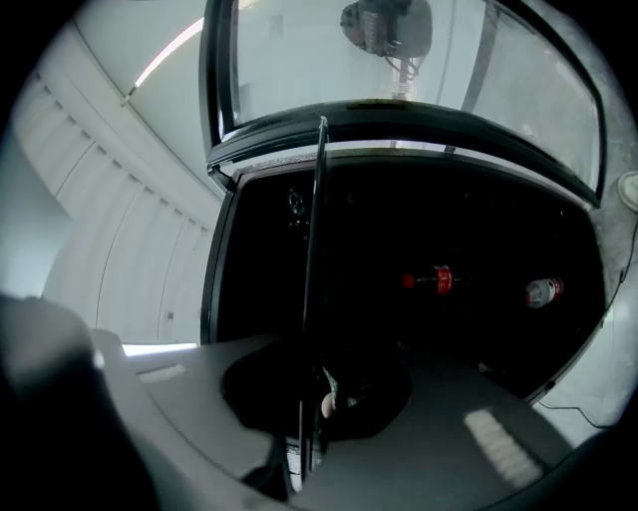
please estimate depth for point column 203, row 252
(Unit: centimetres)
approximately 193.3 centimetres

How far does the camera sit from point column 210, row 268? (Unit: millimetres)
approximately 154 millimetres

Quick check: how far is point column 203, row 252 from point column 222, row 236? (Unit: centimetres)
approximately 242.0 centimetres

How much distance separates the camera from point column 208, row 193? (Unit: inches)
approximately 64.6 inches

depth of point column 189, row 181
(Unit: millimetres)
approximately 1344 millimetres

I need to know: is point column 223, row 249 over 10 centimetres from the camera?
yes

